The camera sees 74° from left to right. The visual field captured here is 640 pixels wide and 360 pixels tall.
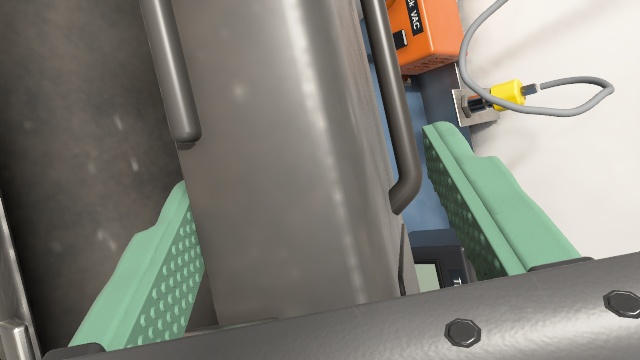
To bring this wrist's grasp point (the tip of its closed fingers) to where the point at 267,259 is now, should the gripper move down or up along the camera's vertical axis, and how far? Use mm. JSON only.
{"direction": "down", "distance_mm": 26}

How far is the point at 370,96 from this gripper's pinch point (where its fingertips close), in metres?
0.110

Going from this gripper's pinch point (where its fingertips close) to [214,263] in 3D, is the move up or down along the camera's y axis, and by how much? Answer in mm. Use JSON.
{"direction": "down", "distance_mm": 28}

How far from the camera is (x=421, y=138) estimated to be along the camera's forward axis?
0.721 metres

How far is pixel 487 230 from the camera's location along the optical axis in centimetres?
9.2

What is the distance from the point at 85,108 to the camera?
0.331 metres

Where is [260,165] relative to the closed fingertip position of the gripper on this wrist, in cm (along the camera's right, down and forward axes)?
(-1.6, -0.3, -2.3)

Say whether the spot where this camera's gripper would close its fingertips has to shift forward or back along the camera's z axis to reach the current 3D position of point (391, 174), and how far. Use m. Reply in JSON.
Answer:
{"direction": "forward", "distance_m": 0.136}

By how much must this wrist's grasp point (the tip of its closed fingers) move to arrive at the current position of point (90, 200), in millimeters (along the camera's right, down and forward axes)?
(-173, 17, 171)

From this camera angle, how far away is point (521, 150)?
2.158 ft

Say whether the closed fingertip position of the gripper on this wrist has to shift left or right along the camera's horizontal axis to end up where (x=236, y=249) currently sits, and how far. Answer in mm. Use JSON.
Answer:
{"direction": "left", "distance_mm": 24}

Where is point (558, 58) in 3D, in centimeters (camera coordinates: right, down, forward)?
(33.8, -17.2, 60.4)

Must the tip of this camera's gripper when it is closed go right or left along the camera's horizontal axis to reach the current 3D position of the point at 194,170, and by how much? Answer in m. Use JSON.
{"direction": "left", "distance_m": 0.037}

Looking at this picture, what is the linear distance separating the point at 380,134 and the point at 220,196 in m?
0.151

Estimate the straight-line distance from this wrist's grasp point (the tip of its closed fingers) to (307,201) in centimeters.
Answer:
2.6

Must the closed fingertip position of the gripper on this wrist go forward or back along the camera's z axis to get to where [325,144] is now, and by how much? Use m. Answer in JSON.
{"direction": "back", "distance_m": 0.026}

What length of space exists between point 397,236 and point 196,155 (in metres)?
0.119

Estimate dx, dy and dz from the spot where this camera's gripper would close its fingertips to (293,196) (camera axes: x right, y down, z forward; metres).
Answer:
(-0.006, 0.007, -0.024)

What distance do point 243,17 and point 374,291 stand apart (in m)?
0.091

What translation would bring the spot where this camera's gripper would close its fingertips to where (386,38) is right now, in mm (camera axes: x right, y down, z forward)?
(34, -67, 55)
